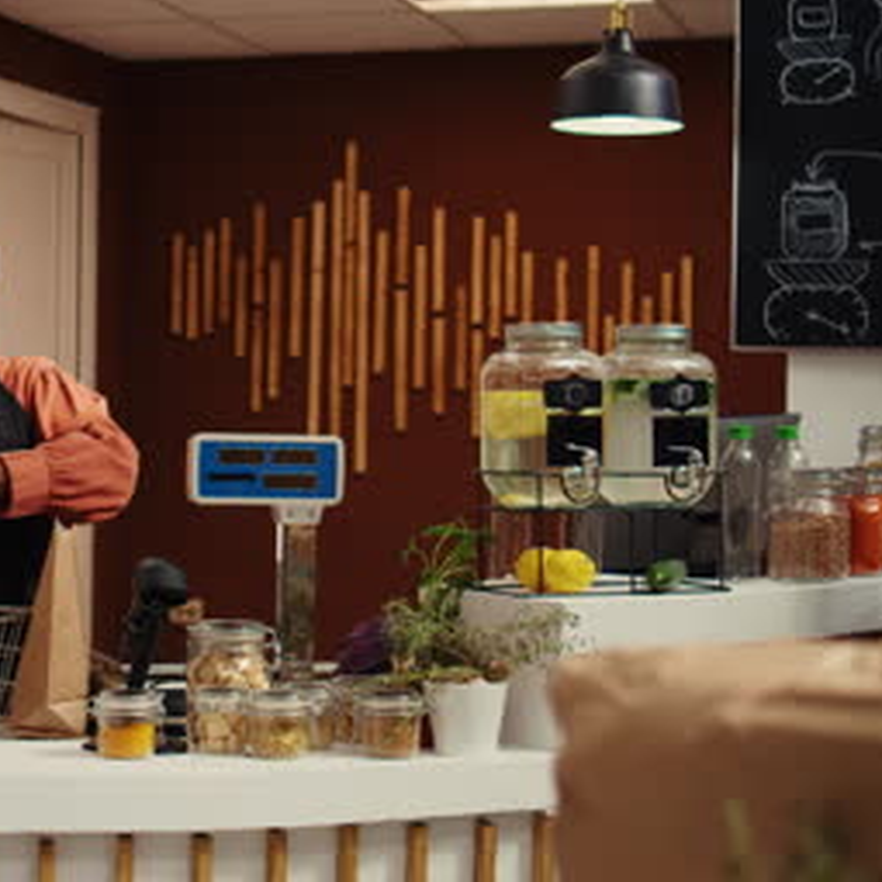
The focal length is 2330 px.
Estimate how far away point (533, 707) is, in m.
3.125
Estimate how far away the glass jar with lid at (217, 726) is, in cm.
299.8
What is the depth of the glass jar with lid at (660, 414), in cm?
331.8
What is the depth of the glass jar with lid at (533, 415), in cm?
332.2
